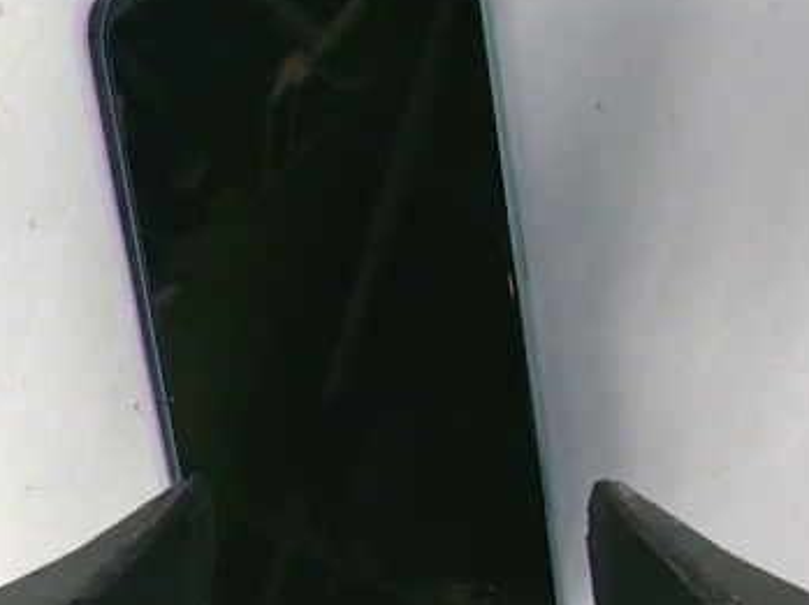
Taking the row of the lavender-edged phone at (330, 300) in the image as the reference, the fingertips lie below it.
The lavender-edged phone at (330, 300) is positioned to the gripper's left.
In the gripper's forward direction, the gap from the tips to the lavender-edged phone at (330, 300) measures 4 cm.
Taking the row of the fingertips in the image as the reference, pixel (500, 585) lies below it.
